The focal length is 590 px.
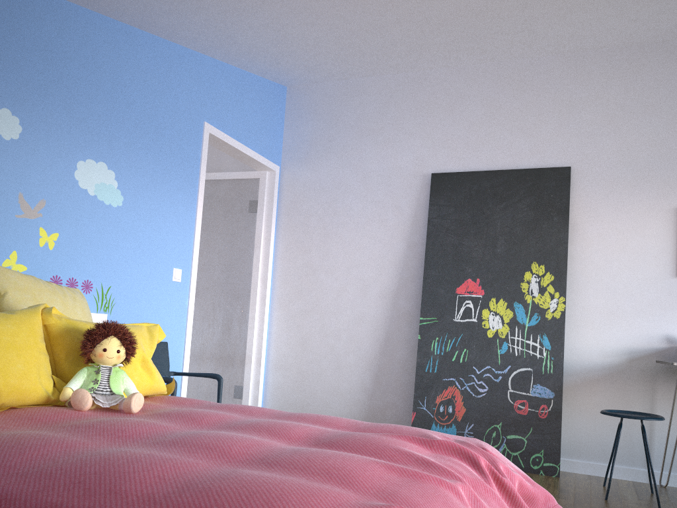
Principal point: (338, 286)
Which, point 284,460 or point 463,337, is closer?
point 284,460

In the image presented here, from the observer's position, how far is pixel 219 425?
190 cm

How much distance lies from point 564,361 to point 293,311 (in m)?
2.04

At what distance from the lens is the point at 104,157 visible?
3.10 metres

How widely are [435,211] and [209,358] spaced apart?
2152 mm

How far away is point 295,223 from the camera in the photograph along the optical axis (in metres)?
4.75

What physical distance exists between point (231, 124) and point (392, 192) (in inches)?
50.5

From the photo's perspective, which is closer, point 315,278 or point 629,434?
point 629,434

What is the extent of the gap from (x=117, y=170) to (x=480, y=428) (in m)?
2.72

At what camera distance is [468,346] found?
396 cm

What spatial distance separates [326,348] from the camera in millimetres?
4529

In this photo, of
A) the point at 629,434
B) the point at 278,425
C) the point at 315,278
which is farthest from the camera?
the point at 315,278

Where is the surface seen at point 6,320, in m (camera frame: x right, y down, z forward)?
(-1.09, 0.11, 1.92)

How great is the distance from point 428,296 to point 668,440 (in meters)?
1.73

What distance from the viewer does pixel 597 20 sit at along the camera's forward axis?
3.36 metres

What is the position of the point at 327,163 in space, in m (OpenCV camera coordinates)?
(-0.09, -0.98, 4.69)

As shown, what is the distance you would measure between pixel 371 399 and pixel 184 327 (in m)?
1.49

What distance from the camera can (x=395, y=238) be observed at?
4406mm

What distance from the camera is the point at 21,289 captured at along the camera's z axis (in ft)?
7.58

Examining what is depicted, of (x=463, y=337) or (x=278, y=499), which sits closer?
(x=278, y=499)

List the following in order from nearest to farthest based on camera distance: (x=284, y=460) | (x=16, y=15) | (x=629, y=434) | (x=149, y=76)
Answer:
1. (x=284, y=460)
2. (x=16, y=15)
3. (x=149, y=76)
4. (x=629, y=434)

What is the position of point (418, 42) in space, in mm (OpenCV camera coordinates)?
(505, -1542, 3708)

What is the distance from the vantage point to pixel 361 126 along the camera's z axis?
461 cm
